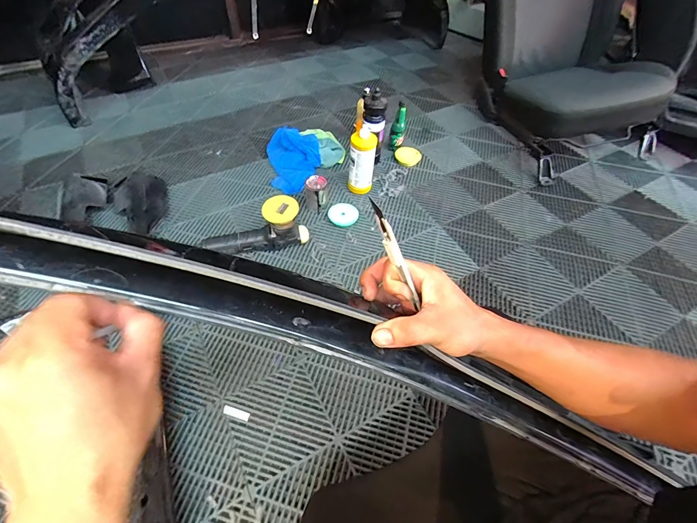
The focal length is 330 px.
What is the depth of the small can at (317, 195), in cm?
108.0
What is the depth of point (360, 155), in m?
1.06
